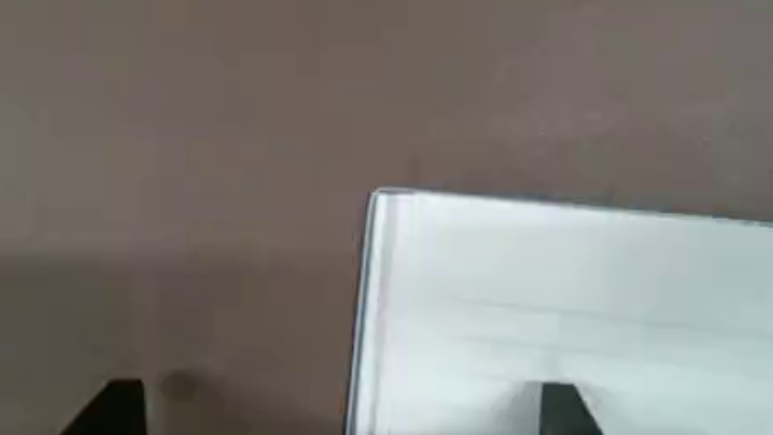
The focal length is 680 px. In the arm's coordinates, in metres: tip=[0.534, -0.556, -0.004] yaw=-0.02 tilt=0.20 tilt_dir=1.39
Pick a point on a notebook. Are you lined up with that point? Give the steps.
Notebook: pixel (754, 359)
Going straight down, the gripper lands at: (347, 392)
Gap right in the picture ≈ 0.090 m
Gap up in the picture ≈ 0.009 m
Picture right, in the arm's axes = (cos(yaw), sin(yaw)) = (cos(-0.02), sin(-0.02)) = (1.000, -0.020)
Picture up, in the arm's axes = (-sin(yaw), cos(yaw)) = (0.020, 1.000)
Move = gap right × picture right + gap up × picture up = 0.090 × (1.000, -0.020) + 0.009 × (0.020, 1.000) = (0.090, 0.007) m
New position = tip + move = (0.534, -0.556) + (0.090, 0.007) = (0.624, -0.549) m
Distance to move = √(0.090² + 0.007²) = 0.090 m
Lined up (within 0.02 m)? 0.090 ≥ 0.02, so no
